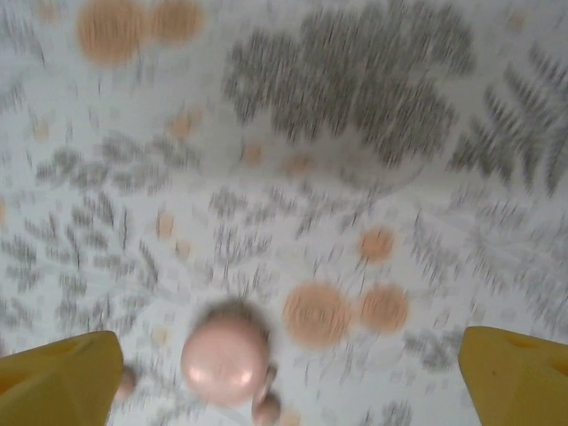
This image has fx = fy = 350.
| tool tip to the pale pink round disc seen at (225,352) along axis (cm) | 8 |
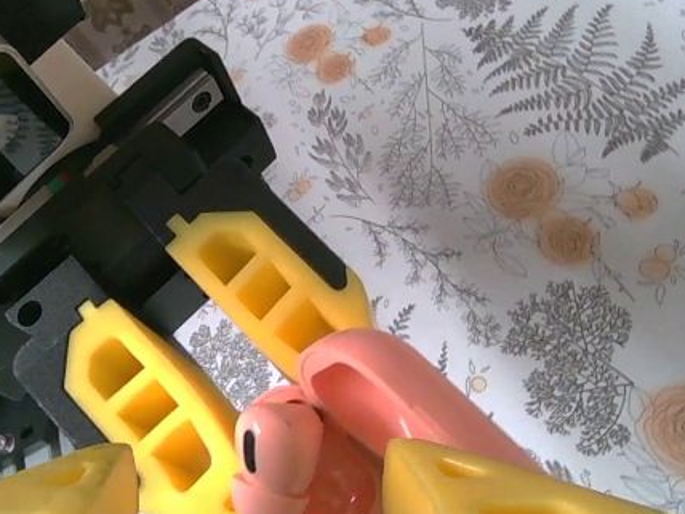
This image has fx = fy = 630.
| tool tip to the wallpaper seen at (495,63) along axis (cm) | 34 |
